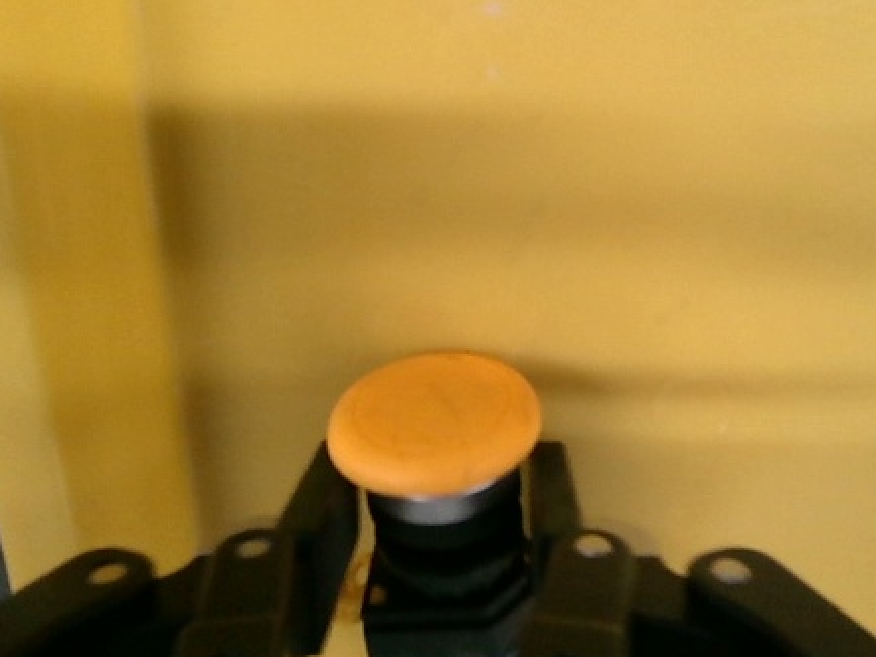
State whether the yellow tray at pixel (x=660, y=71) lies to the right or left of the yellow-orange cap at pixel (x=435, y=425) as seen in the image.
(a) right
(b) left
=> a
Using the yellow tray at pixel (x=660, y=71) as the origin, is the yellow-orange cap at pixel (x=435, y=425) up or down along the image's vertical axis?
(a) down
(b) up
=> a
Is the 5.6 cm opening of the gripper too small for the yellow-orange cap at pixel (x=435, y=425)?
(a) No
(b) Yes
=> a
